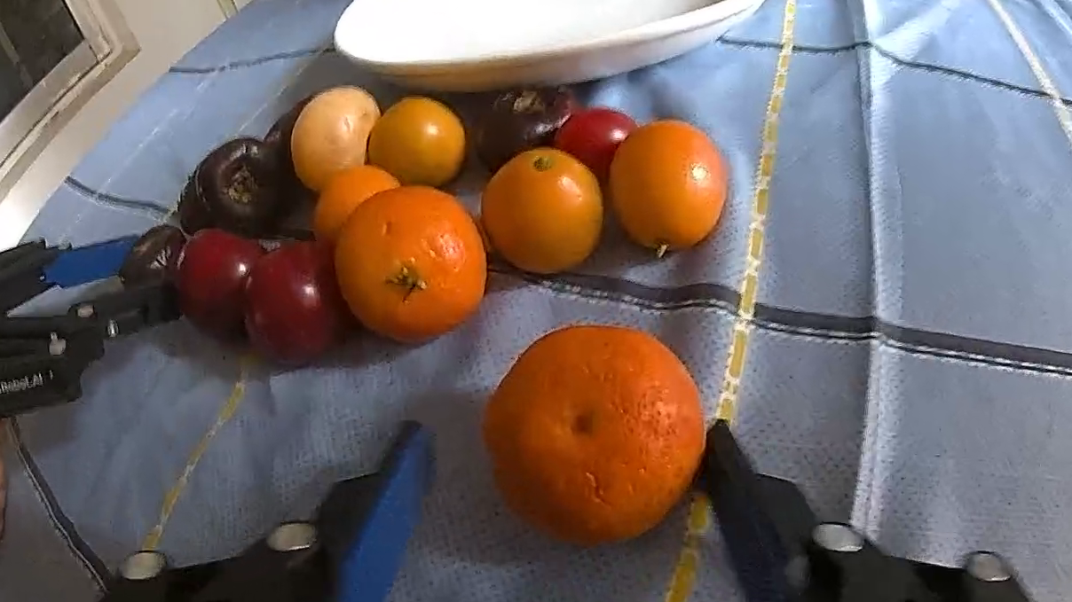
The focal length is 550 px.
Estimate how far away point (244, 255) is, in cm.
16.6
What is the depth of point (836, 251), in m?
0.157
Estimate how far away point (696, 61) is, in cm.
23.6
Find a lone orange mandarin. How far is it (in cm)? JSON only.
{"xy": [595, 432], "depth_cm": 9.7}
